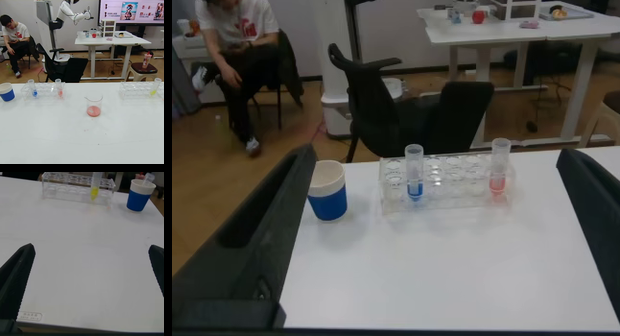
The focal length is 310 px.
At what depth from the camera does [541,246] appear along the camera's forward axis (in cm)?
47.3

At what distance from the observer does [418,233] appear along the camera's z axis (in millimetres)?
517

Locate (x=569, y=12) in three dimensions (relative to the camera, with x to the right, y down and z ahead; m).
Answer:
(1.141, -1.018, 1.966)

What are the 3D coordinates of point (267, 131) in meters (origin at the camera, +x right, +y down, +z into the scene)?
(-1.003, -0.282, 2.466)

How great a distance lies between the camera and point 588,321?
375mm

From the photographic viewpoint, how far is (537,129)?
85.44 inches

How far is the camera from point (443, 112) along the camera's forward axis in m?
1.075

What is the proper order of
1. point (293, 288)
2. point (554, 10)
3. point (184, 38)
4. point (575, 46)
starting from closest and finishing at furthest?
point (293, 288), point (554, 10), point (184, 38), point (575, 46)

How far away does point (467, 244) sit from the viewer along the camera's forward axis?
0.489 m

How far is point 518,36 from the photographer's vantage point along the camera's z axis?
5.153 feet

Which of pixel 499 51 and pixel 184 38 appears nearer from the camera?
pixel 184 38

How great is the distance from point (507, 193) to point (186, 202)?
1.875 meters

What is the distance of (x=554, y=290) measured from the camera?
41.1 cm

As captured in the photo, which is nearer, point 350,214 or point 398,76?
point 350,214

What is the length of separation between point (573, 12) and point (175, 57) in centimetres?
314.0

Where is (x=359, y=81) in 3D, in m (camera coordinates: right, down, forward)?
(-0.139, -0.335, 1.202)

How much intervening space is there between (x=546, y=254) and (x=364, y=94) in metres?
0.958

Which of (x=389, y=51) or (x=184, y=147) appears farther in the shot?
(x=389, y=51)

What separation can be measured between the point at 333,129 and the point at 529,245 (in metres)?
1.942

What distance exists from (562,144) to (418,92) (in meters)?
1.422

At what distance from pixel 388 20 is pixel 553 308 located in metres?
3.166

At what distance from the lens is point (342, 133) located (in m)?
2.268

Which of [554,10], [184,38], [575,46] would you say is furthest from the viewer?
[575,46]
